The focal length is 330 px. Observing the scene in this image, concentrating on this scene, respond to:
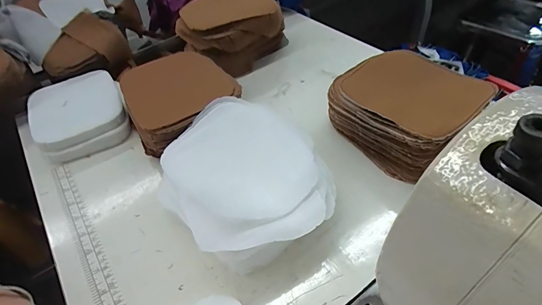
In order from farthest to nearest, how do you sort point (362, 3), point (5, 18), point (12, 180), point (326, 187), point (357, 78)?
point (362, 3)
point (12, 180)
point (5, 18)
point (357, 78)
point (326, 187)

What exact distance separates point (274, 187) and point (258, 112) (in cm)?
10.3

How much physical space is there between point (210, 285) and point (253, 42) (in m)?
0.373

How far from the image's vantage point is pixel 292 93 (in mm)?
489

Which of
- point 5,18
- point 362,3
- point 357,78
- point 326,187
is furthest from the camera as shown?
point 362,3

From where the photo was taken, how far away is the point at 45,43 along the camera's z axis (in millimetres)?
514

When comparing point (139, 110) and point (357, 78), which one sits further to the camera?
point (139, 110)

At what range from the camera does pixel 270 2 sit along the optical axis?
55.4 centimetres

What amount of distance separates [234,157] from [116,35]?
36.1cm

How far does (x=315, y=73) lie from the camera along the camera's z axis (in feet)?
1.731

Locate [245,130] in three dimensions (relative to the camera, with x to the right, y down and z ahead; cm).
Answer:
(-2.7, -2.3, 34.9)

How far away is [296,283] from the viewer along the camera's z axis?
0.949ft

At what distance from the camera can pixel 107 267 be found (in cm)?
31.6

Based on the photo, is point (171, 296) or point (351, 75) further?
point (351, 75)

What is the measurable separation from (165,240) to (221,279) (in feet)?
0.242

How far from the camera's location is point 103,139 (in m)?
0.428

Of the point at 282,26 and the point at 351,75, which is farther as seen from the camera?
the point at 282,26

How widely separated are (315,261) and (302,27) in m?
0.481

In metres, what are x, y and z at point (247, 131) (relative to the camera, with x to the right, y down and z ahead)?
(-0.025, -0.022, 0.348)

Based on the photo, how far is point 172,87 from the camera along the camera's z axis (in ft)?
1.607

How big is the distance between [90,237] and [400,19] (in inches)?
48.60

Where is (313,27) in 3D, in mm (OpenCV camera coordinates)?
(81, -240, 632)

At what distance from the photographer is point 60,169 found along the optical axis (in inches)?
16.56
